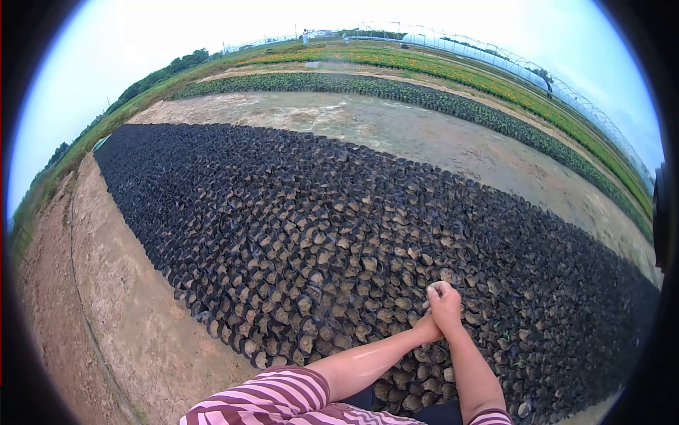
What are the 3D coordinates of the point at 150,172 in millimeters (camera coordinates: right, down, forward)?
(-1865, -433, 1476)

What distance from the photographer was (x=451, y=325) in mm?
372

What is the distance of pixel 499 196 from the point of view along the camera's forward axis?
3.978 ft

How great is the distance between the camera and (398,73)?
5240 millimetres

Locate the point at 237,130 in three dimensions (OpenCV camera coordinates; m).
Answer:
(-1.035, -0.865, 1.869)

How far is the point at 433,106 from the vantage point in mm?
2540

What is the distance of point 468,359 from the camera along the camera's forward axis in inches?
12.32

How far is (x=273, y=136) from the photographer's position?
1.687 metres

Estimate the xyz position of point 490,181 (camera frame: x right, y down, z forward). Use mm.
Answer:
(1206, -283, 1430)

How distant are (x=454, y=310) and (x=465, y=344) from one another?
0.268 feet

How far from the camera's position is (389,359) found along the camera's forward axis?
0.350 meters

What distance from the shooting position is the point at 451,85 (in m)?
4.785

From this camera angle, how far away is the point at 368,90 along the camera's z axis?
293.0 centimetres

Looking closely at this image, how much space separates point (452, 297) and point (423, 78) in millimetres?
6524
